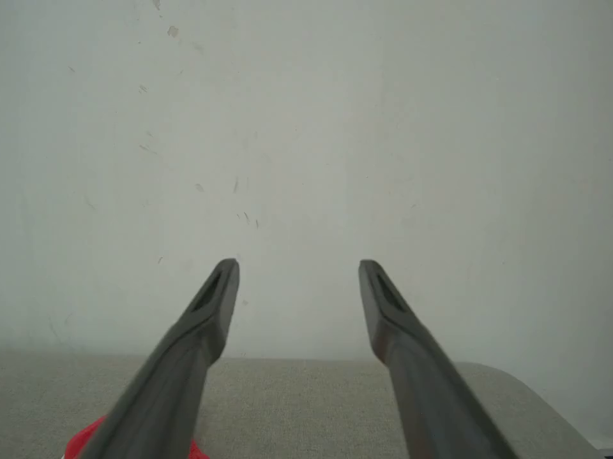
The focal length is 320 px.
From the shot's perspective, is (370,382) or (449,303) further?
(449,303)

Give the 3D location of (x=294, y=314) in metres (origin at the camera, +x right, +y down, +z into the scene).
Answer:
(-0.021, 0.146, 0.542)

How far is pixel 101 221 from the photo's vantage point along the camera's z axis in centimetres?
50.1

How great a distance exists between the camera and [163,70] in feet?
1.465

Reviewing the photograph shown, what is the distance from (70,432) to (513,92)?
0.694 m

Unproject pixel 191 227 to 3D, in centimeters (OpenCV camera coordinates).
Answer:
(-18.4, -0.4, 50.2)

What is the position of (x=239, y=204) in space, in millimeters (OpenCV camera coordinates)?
(-105, -39, 494)

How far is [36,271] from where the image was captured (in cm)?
52.7

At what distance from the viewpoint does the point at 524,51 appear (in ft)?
1.453

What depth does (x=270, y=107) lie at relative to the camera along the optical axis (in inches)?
18.10

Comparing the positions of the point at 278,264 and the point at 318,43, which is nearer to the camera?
the point at 318,43

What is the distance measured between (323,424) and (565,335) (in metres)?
0.486

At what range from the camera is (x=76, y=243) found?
0.511m

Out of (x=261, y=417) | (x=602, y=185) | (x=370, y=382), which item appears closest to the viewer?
(x=261, y=417)

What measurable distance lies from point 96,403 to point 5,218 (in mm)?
380

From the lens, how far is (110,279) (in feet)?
1.729

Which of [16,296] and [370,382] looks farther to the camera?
[16,296]

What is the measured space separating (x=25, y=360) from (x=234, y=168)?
400 millimetres

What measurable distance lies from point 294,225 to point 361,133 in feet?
0.567

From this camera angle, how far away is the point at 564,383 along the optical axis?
570 millimetres

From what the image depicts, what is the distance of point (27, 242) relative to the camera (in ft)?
1.688

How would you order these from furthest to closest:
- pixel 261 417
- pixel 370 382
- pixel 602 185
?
pixel 602 185, pixel 370 382, pixel 261 417

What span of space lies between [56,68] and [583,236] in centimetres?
86.1
